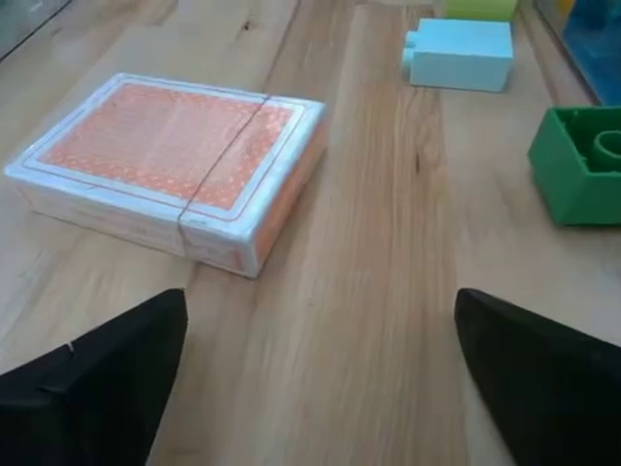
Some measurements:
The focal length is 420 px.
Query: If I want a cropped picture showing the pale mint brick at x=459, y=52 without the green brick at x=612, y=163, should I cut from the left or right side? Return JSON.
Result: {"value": "right"}
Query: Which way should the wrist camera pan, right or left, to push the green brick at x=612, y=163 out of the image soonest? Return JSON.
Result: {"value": "left"}
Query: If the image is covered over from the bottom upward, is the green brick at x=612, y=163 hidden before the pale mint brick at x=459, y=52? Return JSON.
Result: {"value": "yes"}
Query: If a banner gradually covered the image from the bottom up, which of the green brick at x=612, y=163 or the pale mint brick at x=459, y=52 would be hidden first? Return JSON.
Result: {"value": "the green brick"}
